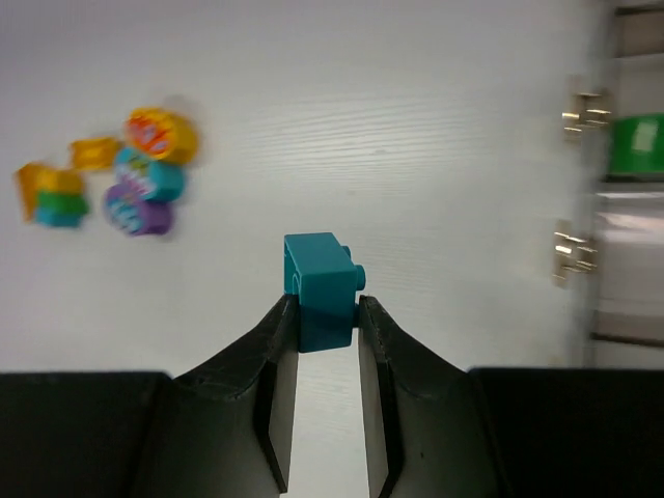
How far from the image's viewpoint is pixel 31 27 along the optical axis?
50.1 centimetres

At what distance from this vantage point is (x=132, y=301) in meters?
0.44

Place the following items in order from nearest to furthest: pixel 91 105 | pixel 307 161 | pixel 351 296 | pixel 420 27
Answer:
pixel 351 296
pixel 420 27
pixel 307 161
pixel 91 105

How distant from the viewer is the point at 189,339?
40.7 cm

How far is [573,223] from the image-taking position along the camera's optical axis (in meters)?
0.25

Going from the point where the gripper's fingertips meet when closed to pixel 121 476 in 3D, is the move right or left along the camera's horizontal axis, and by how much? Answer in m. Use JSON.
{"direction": "left", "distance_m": 0.017}

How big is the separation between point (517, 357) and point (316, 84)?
0.828ft

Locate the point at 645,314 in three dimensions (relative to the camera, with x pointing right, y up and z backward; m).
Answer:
(0.188, -0.040, -0.239)

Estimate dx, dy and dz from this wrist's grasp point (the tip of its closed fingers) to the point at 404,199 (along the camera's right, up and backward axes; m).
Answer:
(0.056, 0.056, -0.153)

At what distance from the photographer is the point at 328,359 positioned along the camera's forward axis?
0.34 metres

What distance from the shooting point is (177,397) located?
4.1 centimetres

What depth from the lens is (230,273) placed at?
1.241 feet

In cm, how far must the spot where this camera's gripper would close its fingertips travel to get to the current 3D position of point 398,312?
17.0

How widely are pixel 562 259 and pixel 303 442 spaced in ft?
0.83

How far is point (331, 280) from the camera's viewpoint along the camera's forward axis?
13.0 cm

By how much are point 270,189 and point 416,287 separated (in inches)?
5.89

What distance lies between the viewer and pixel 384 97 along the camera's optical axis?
304 mm

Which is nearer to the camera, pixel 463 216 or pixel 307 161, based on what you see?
pixel 463 216

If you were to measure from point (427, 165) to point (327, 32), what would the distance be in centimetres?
13.6

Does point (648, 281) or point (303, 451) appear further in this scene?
point (303, 451)

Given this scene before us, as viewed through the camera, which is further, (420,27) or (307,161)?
(307,161)

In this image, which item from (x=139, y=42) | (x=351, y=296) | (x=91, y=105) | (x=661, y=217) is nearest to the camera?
(x=351, y=296)

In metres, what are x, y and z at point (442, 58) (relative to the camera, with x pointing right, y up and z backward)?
(0.080, 0.132, -0.284)

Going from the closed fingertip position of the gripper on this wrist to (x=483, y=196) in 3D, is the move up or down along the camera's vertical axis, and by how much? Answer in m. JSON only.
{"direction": "up", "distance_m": 0.055}

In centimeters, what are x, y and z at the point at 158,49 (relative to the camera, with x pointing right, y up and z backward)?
(-17.0, 19.8, -40.6)

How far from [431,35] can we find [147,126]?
249 mm

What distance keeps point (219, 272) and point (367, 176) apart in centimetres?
16.9
